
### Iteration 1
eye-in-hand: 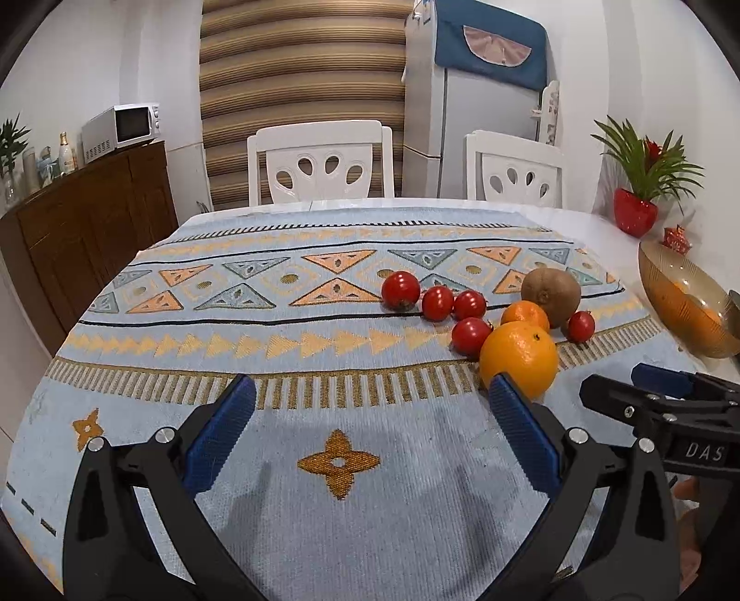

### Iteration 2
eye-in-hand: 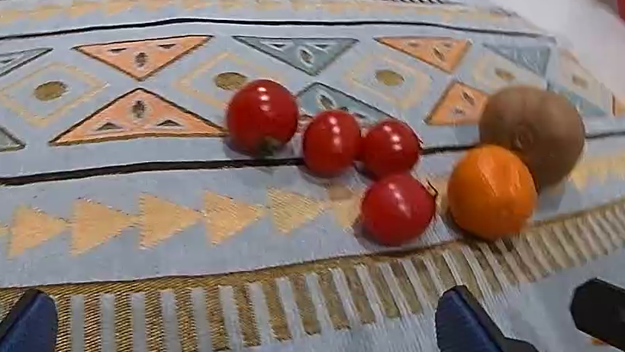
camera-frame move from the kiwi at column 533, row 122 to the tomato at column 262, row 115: 134 mm left, 1 mm up and 5 mm forward
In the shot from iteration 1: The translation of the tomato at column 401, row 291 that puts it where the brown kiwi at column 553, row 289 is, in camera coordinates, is 134 mm right, 2 mm up and 24 mm back.
